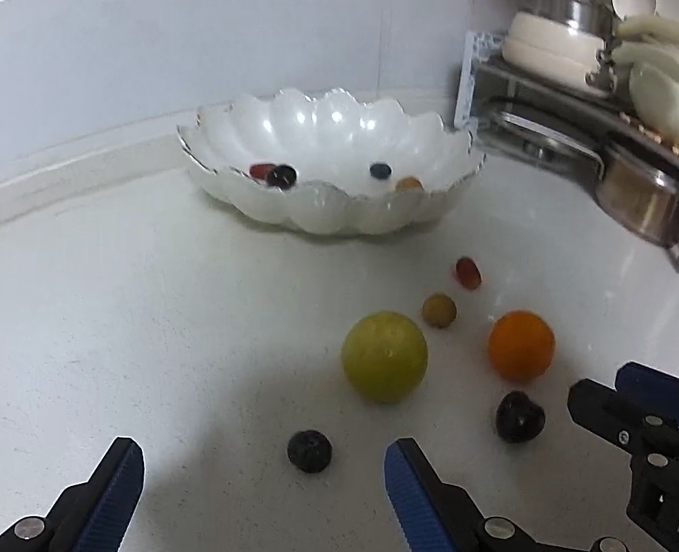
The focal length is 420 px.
| camera depth of the spot at (447, 524) | 7.5 cm. |
| the spot at (37, 280) observed depth | 29.0 cm. |
| distance camera to the spot at (127, 358) | 23.8 cm. |
| the spot at (575, 522) range from camera | 17.9 cm. |
| estimated 3D distance, the spot at (575, 522) to the spot at (339, 134) | 45.3 cm. |
| farther of the spot at (598, 285) and the spot at (339, 134) | The spot at (339, 134). |
